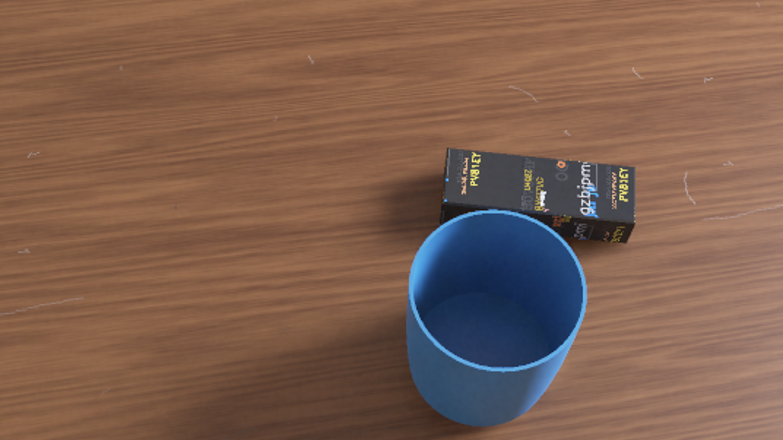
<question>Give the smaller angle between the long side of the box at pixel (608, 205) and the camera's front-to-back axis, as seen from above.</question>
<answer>87°</answer>
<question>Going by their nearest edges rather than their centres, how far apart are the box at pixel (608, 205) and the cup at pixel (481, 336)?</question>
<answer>2.7 centimeters</answer>
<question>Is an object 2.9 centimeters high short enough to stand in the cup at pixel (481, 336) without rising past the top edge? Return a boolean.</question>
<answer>true</answer>
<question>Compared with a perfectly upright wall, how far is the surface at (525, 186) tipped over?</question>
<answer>90°</answer>
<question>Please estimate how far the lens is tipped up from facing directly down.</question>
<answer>29°</answer>
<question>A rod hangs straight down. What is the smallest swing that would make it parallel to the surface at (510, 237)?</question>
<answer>1°</answer>
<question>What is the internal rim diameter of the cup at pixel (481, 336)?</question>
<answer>5.8 centimeters</answer>
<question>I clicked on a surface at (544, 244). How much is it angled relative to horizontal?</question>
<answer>90°</answer>
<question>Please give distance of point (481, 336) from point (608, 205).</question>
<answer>7.4 centimeters</answer>
